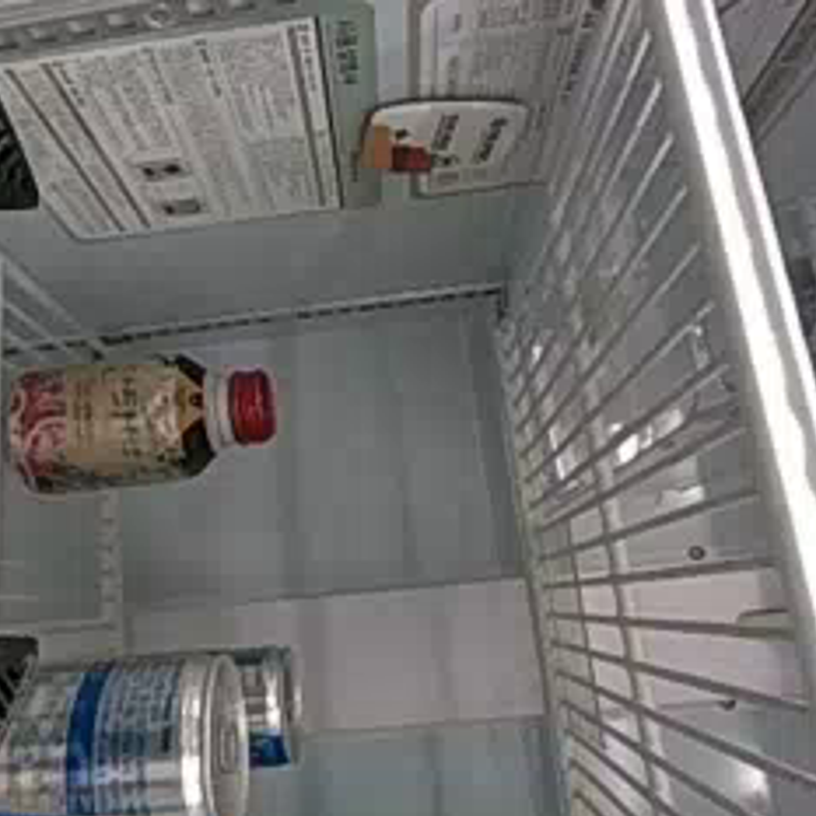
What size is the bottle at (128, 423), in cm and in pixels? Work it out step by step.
Real size ≈ 13.0 cm
Endpoints: (8, 435), (272, 409)
Apparent size = sqrt((272 - 8)^2 + (435 - 409)^2) = 265 px
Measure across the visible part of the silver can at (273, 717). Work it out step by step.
Real size ≈ 5.0 cm
Endpoints: (258, 649), (284, 765)
Apparent size = sqrt((284 - 258)^2 + (765 - 649)^2) = 119 px
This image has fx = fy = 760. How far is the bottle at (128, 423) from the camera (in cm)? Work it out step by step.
Distance from the camera = focal length * real size / apparent size = 760 * 13.0 / 265 = 37.3 cm
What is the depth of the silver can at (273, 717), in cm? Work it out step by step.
Distance from the camera = focal length * real size / apparent size = 760 * 5.0 / 119 = 31.9 cm
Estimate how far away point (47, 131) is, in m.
0.316
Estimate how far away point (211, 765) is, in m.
0.206
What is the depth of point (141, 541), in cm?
53.4
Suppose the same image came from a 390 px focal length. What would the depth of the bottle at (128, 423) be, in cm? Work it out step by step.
Distance from the camera = focal length * real size / apparent size = 390 * 13.0 / 265 = 19.1 cm
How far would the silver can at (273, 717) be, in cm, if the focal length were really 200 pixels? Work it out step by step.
Distance from the camera = focal length * real size / apparent size = 200 * 5.0 / 119 = 8.4 cm
